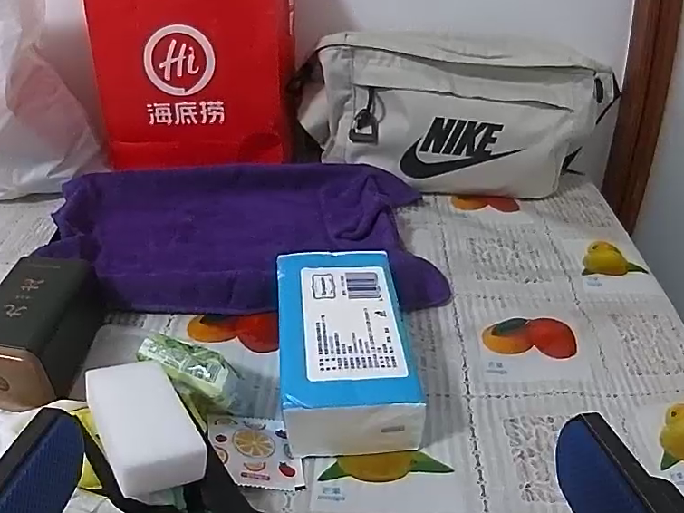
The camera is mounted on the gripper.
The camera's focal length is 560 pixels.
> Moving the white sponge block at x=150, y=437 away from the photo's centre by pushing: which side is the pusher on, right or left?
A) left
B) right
B)
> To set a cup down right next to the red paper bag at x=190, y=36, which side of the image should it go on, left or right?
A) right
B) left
B)
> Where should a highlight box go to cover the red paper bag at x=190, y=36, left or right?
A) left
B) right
A)
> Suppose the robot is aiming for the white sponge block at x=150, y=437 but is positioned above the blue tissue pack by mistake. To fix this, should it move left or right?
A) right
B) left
B)
